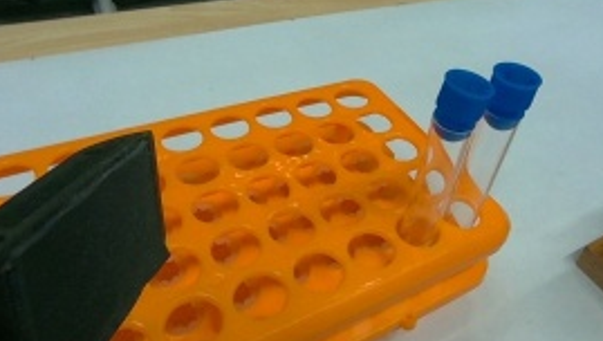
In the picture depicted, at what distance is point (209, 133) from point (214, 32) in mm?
196

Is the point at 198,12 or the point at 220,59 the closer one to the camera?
the point at 220,59

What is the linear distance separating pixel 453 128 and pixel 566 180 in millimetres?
184

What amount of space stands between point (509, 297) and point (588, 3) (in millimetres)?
439

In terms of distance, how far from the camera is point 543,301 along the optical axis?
0.749ft

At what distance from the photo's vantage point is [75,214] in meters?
0.068

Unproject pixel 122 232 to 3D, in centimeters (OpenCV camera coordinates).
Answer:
(-2.7, 0.9, 7.9)

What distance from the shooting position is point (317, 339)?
0.582ft

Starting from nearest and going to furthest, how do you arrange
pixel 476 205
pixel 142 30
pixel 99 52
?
pixel 476 205 → pixel 99 52 → pixel 142 30

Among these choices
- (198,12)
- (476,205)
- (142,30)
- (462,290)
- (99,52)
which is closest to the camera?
(476,205)

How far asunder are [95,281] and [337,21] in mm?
391

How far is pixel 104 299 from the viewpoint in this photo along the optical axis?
7.5cm

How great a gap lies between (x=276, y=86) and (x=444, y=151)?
205 mm

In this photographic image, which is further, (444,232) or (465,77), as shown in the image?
(444,232)

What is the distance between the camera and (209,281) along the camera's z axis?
17.4 cm

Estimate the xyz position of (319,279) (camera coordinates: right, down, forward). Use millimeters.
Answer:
(7, 39, 182)

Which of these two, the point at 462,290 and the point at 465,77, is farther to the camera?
the point at 462,290

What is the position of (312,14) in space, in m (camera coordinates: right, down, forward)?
(0.012, -0.157, 0.481)

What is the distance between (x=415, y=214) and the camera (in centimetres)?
18.6

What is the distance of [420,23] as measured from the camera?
43.9 centimetres

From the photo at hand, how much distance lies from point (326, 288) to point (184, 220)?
6.0 cm

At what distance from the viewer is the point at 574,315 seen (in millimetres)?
223

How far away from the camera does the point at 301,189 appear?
0.681 feet
